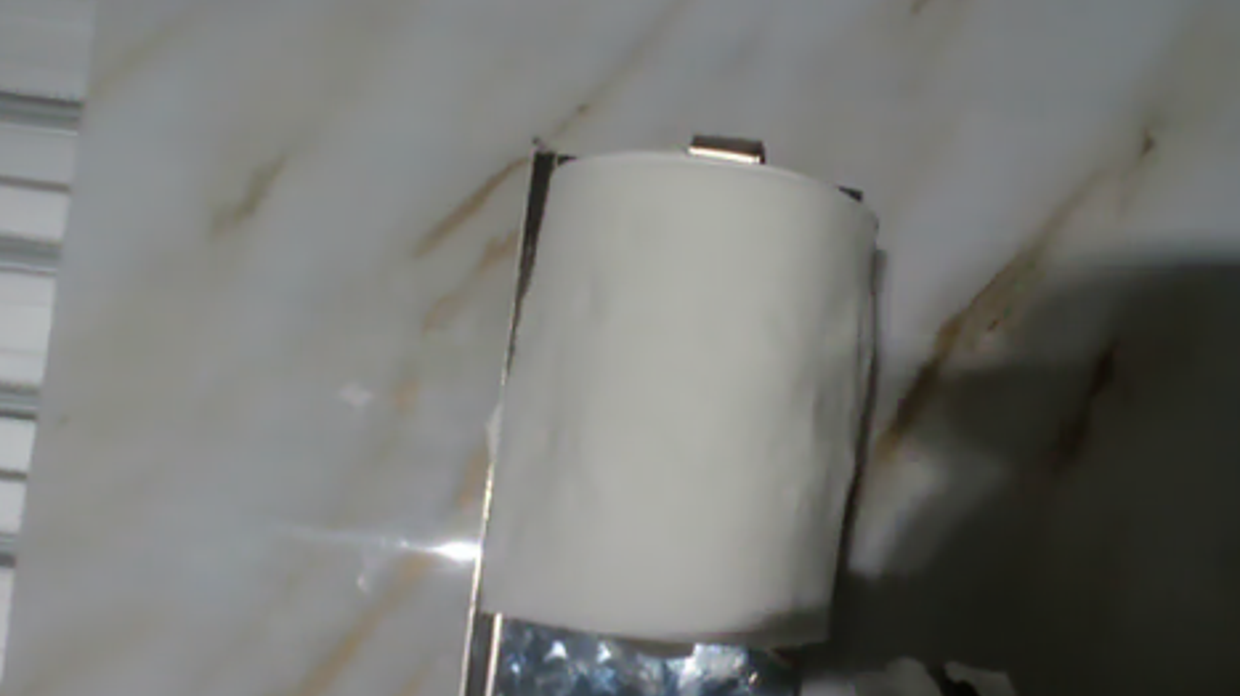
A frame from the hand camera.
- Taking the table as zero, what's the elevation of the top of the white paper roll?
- 11.4 cm.
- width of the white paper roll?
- 8.4 cm.
